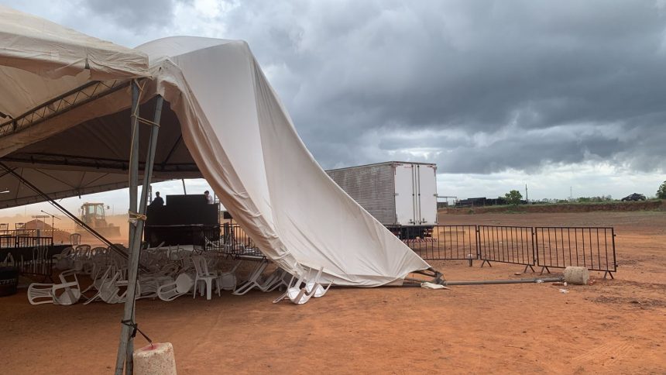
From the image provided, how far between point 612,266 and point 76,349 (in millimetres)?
12020

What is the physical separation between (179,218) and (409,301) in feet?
32.7

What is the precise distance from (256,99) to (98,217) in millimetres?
29977

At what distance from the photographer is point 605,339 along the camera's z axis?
4.92 meters

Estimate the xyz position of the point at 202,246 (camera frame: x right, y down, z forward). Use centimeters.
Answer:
(-446, 202, 1444)

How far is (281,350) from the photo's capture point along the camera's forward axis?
15.5 ft

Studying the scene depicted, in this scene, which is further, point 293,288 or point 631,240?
point 631,240

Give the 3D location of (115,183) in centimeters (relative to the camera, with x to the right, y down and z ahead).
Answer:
(-873, -17, 1692)

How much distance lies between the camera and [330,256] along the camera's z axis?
26.8 feet

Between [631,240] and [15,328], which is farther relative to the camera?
[631,240]

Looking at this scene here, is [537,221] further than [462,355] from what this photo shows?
Yes

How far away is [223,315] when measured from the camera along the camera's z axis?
6.41 m

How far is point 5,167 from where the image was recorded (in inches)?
324

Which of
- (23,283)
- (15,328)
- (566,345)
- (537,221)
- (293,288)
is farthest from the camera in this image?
(537,221)

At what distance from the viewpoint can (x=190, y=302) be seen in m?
7.44

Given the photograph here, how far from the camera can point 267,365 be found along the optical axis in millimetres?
4262

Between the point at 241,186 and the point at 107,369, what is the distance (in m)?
3.07

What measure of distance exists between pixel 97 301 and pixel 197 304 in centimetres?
191

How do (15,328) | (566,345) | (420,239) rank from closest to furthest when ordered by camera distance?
1. (566,345)
2. (15,328)
3. (420,239)

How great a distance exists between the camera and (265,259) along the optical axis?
8.41m

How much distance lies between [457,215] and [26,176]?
4005cm

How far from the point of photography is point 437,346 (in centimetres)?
477

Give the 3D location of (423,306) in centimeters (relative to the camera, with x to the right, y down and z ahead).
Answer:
(146, 191, 679)
